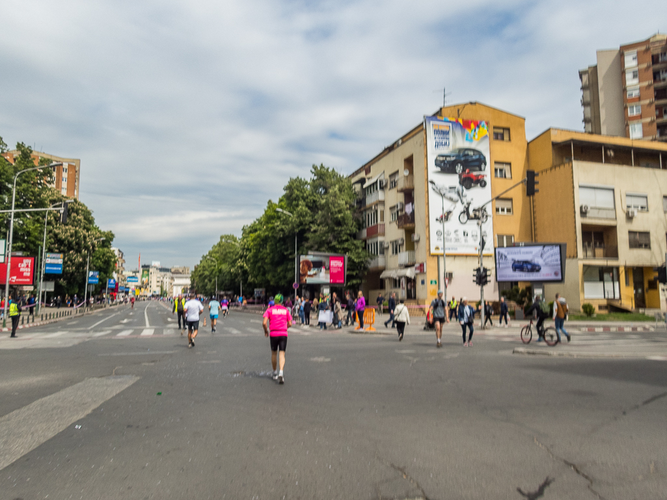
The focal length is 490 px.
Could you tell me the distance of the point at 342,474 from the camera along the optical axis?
4.33 metres

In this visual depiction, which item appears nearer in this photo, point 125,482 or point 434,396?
point 125,482

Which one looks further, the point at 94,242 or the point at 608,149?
the point at 94,242

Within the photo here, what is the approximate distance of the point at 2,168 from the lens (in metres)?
43.3

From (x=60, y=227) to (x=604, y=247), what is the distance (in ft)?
190

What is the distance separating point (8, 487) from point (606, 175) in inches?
1708

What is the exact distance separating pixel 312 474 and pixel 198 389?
4.51 metres

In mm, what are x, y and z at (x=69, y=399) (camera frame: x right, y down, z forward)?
(-4098, 2321, 7555)

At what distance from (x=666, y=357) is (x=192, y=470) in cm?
1302

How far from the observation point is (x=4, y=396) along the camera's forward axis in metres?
7.78

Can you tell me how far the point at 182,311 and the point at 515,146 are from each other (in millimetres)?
32454

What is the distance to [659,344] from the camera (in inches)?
663

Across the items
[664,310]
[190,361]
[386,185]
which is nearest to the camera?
[190,361]

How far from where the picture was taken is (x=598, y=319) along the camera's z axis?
3175 centimetres

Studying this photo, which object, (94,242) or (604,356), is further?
(94,242)

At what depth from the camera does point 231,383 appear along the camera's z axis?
889 centimetres

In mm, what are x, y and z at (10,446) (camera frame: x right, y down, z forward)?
(-3445, 2098, 5199)

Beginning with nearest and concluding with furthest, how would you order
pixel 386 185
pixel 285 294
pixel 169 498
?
pixel 169 498, pixel 386 185, pixel 285 294

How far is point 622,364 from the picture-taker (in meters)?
11.6

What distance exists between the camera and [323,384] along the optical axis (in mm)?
8867

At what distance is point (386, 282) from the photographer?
151ft

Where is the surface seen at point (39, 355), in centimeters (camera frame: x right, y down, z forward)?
(-808, 290, 1338)

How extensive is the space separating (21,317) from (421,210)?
3197 cm
